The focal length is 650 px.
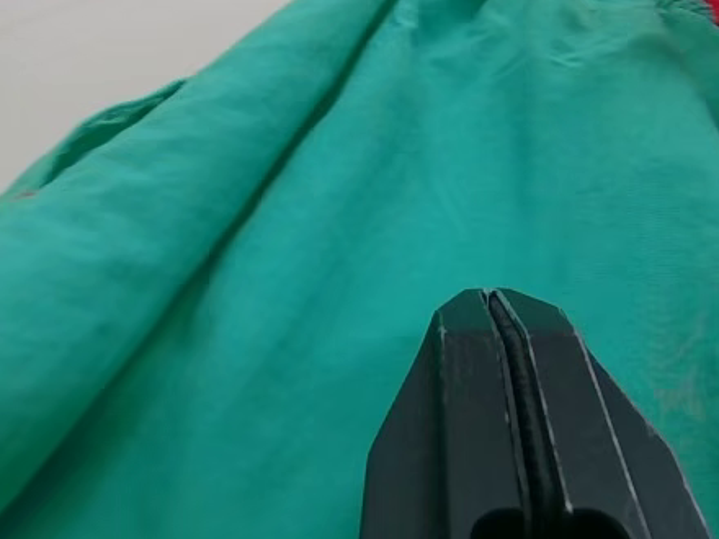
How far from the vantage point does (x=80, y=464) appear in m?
0.09

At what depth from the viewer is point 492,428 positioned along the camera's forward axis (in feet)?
0.20

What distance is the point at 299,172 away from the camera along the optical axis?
13.6 centimetres

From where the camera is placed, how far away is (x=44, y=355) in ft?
0.29

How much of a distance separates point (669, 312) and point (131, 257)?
87 mm

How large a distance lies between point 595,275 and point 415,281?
0.03 meters

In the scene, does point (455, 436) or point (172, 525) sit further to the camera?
point (172, 525)

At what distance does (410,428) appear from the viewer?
0.07m

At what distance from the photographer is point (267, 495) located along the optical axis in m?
0.09

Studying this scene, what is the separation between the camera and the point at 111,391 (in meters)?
0.10

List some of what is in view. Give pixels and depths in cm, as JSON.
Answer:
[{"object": "teal cloth", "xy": [386, 191], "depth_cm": 13.8}]

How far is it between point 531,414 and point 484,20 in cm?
16.2

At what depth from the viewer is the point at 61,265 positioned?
0.10 meters

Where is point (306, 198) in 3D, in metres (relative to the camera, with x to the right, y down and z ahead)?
(-0.010, -0.014, 0.129)

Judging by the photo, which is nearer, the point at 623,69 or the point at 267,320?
the point at 267,320

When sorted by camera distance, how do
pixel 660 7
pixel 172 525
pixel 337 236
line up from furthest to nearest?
pixel 660 7
pixel 337 236
pixel 172 525

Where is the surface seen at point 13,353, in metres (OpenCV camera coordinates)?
(-0.045, 0.011, 0.087)

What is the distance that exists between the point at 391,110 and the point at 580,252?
6.3 centimetres
